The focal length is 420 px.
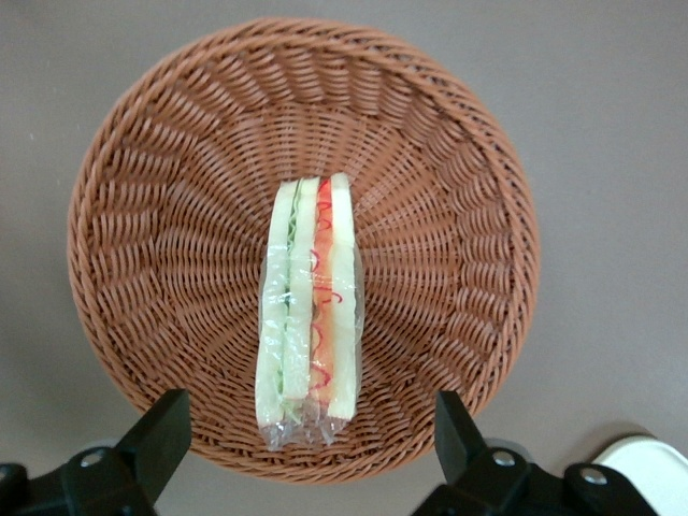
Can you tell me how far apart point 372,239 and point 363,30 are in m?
0.127

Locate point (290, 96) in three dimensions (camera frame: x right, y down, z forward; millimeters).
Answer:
(-37, -110, 274)

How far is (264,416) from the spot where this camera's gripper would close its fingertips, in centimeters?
4.5

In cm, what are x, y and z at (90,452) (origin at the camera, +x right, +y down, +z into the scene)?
(-6.6, 4.8, 10.6)

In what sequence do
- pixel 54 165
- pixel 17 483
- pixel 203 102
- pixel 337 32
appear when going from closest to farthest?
1. pixel 17 483
2. pixel 337 32
3. pixel 203 102
4. pixel 54 165

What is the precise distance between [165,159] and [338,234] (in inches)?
5.29

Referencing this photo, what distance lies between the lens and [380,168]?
28.1 cm

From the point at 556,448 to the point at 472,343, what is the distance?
138 millimetres

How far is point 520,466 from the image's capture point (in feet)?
0.331

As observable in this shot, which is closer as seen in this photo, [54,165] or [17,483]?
[17,483]

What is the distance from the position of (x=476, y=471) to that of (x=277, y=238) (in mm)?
171

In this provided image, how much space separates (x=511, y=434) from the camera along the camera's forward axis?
0.331 m

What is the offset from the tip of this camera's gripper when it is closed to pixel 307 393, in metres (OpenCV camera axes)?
(-0.006, 0.009, 0.033)

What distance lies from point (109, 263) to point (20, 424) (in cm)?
19.0

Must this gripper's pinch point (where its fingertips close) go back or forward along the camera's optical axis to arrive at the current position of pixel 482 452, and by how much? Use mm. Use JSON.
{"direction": "back", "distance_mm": 55}

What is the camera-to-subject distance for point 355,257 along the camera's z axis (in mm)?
244

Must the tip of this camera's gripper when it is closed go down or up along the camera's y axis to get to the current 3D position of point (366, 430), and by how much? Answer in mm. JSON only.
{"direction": "down", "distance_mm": 66}

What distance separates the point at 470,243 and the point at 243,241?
15.8 centimetres

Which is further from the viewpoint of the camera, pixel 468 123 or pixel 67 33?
pixel 67 33

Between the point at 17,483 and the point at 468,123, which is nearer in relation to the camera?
the point at 17,483

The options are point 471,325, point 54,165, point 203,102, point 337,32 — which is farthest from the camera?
point 54,165

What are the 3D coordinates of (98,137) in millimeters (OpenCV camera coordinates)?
(-148, -75, 246)

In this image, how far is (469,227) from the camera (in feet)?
0.915

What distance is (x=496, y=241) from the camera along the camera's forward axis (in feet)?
0.852

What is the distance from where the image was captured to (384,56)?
228 mm

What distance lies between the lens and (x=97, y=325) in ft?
0.884

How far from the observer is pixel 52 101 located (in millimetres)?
296
